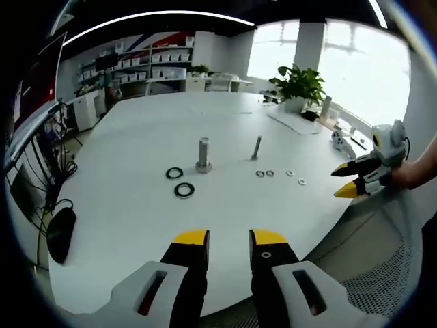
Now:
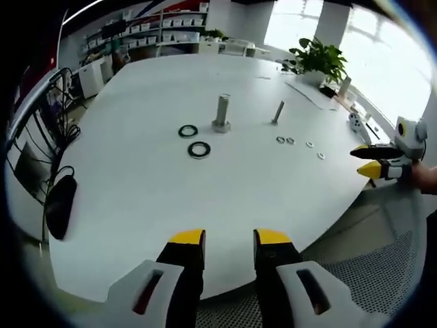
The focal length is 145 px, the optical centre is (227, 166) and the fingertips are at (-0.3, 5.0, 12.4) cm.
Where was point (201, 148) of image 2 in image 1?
[186, 189]
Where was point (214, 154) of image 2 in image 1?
[198, 193]
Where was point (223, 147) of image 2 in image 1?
[206, 186]
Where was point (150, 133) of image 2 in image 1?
[140, 175]
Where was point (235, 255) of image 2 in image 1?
[231, 273]
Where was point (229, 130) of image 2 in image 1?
[210, 170]
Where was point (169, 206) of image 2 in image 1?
[159, 240]
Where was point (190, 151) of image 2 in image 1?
[176, 192]
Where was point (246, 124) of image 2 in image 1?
[228, 162]
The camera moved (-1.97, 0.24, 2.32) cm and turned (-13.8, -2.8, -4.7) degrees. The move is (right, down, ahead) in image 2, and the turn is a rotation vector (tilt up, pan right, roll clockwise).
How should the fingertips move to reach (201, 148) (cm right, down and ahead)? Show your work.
Same point in image 1: (186, 189)
Lens distortion: small
With the camera's turn undone = (186, 189) rotated by (13.8, 2.8, 4.7) degrees = (194, 151)
Parallax in x = 194 - 201 = -7 px, too small to triangulate
Depth by eye ≈ 22.7 cm
Right of the camera = (x - centre x) × depth / focal length = (201 - 227) × 22.7 / 145 = -4.1 cm
Down from the camera = (y - centre y) × depth / focal length = (148 - 166) × 22.7 / 145 = -2.8 cm
From the fingertips = (right, down, depth) - fingertips = (-4.1, -2.8, 22.7) - (-0.3, 5.0, 12.4) = (-3.8, -7.8, 10.3) cm
Between the fingers? no
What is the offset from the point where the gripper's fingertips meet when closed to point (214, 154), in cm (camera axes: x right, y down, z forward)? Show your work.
Same point in image 1: (198, 193)
Lens distortion: small
With the camera's turn undone = (198, 193) rotated by (13.8, 2.8, 4.7) degrees = (205, 156)
Parallax in x = 205 - 214 = -9 px, too small to triangulate
Depth by eye ≈ 22.5 cm
Right of the camera = (x - centre x) × depth / focal length = (214 - 227) × 22.5 / 145 = -2.0 cm
Down from the camera = (y - centre y) × depth / focal length = (154 - 166) × 22.5 / 145 = -1.9 cm
From the fingertips = (right, down, depth) - fingertips = (-2.0, -1.9, 22.5) - (-0.3, 5.0, 12.4) = (-1.7, -6.9, 10.1) cm
Between the fingers? no
